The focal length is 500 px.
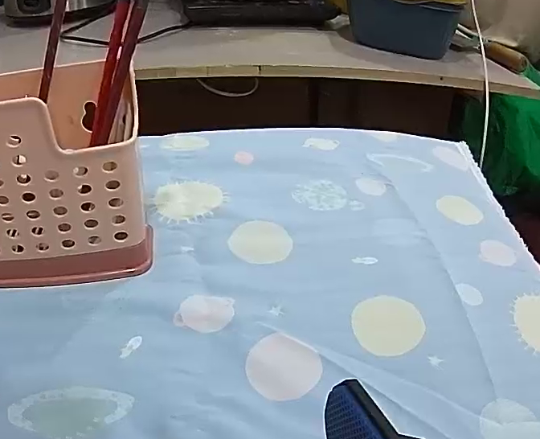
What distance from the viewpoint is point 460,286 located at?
0.364 m

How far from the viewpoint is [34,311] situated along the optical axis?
1.027 ft

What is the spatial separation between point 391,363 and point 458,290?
0.096 metres

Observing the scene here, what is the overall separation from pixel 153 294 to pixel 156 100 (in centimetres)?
49.6

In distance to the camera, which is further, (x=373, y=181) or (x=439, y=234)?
(x=373, y=181)

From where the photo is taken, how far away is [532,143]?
864 mm

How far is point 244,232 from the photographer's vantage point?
1.310 feet

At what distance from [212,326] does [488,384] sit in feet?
0.622

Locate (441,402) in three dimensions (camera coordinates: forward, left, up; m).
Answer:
(0.279, -0.111, -0.106)

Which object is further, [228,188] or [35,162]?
[228,188]

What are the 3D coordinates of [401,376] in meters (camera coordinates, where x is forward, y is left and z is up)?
(0.293, -0.086, -0.093)

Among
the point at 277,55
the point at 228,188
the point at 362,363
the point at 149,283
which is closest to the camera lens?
the point at 362,363

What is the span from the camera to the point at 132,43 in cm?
30.9

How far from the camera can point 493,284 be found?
37.1 centimetres

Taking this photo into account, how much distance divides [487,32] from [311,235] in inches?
38.80

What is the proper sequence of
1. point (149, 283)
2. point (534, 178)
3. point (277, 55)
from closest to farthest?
point (149, 283) → point (277, 55) → point (534, 178)

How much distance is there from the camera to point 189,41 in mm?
750

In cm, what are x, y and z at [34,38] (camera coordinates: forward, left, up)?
(78.1, 40.2, 33.4)

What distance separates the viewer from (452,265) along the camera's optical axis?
0.384 m

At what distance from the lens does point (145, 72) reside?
646 mm

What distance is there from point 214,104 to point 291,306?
0.523 m

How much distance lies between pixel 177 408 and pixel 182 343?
4.8 cm
